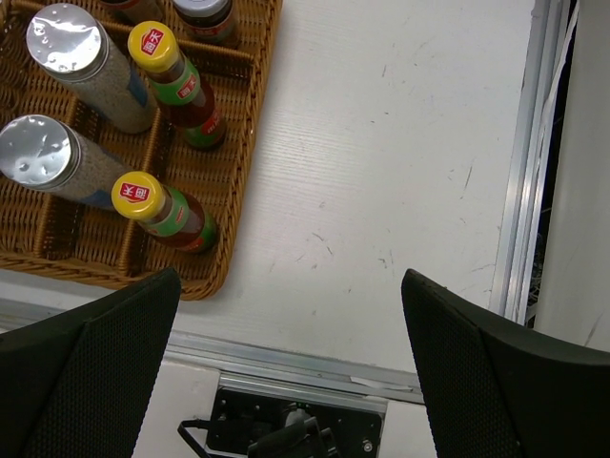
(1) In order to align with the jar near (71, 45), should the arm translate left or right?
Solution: Left
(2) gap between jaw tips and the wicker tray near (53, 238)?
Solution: 14.2in
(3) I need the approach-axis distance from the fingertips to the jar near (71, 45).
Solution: 8.7in
